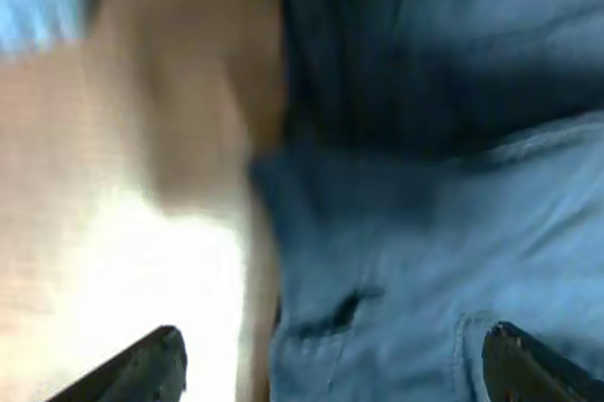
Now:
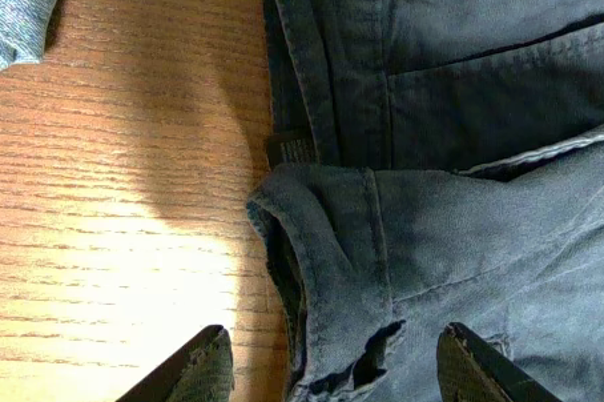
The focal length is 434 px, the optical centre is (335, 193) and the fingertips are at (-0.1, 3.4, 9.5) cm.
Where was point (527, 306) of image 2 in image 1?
[510, 287]
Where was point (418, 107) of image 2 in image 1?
[418, 88]
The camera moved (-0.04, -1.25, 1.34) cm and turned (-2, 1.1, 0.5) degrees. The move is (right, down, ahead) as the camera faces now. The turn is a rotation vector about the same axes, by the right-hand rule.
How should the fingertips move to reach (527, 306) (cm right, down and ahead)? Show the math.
Match in image 1: (510, 287)
Lens distortion: small
Without the rotation = (510, 287) rotated by (2, -1.1, -0.5) degrees = (500, 269)
Disparity in y = 269 − 306 = -37 px
Pixels from centre = 269 − 193 = 76 px
Depth = (focal length × move down − pixels from centre × move ahead) / disparity = (434 × (-1.25) − 76 × 1.34) / (-37) = (-542.5 − 101.84) / (-37) = -644.34 / (-37) = 17.4 cm
Right of the camera = (x − centre x) × depth / focal length = (527 − 335) × 17.4 / 434 = 7.7 cm
Down from the camera = (y − centre y) × depth / focal length = (306 − 193) × 17.4 / 434 = 4.5 cm
Offset = (right, down, depth) − fingertips = (7.7, 4.5, 17.4) − (-0.1, 3.4, 9.5) = (7.8, 1.1, 7.9) cm
Between the fingers? no
